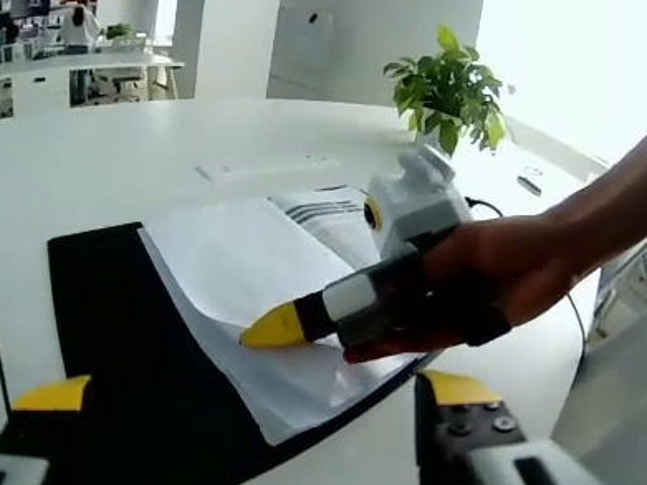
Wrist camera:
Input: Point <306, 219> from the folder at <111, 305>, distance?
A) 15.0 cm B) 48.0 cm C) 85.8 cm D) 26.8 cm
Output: D)
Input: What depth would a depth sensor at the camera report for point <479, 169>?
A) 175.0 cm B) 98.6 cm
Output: B)
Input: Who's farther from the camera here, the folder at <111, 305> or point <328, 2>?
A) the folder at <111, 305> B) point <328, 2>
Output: B)
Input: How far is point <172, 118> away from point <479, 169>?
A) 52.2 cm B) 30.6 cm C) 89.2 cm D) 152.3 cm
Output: C)
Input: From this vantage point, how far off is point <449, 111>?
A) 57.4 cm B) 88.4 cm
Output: B)
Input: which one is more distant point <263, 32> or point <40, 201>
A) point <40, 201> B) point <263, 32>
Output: B)
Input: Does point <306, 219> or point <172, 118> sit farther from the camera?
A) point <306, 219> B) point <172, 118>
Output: B)
